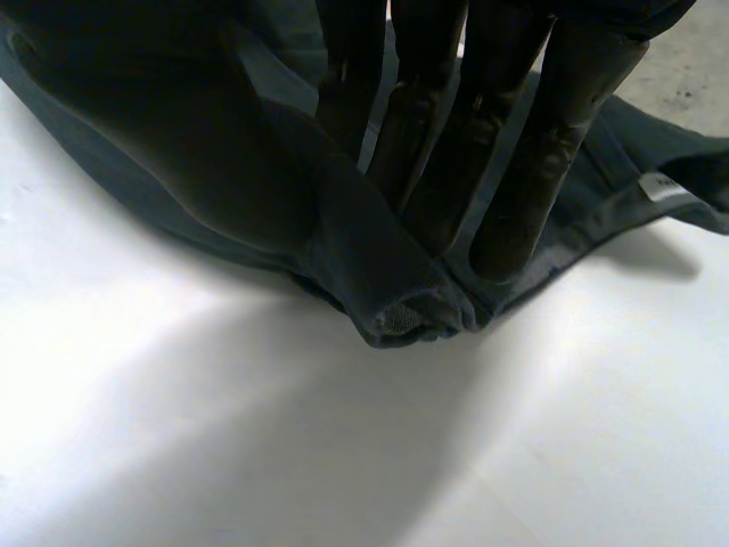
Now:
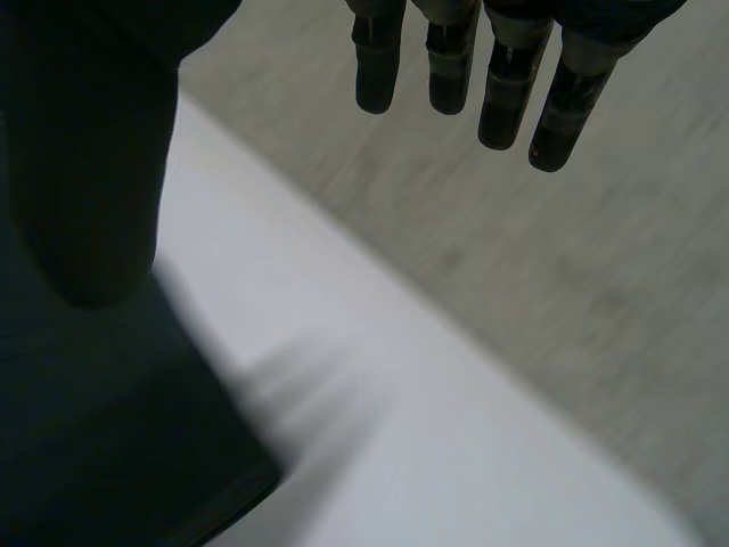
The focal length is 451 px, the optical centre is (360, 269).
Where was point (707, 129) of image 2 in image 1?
out of view
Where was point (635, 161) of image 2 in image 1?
out of view
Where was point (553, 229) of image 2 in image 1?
out of view
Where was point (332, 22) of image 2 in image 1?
out of view
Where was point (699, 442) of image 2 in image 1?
out of view
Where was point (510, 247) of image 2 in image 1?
out of view
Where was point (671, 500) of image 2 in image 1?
out of view
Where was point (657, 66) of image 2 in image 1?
out of view
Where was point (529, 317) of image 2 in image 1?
out of view
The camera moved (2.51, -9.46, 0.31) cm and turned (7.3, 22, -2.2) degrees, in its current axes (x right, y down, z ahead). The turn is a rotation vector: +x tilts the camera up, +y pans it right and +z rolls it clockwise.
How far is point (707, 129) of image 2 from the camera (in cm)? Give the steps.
In image 1: out of view, so can't triangulate
Depth ~ 48.7 cm
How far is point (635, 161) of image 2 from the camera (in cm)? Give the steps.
In image 1: out of view, so can't triangulate
Depth ~ 51.9 cm
